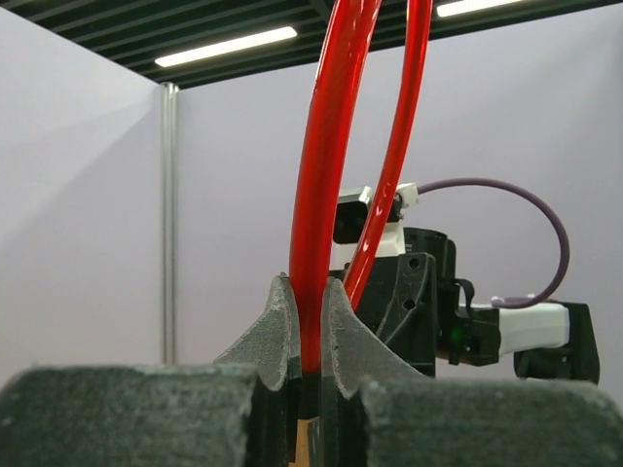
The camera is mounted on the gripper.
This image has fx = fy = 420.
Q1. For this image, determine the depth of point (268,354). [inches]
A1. 3.2 inches

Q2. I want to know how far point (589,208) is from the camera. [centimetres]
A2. 73.1 centimetres

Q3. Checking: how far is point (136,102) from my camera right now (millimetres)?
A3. 1010 millimetres

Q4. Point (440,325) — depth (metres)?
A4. 0.403 metres

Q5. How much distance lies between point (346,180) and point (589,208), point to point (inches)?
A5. 18.1 inches

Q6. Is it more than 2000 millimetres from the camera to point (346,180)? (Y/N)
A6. N

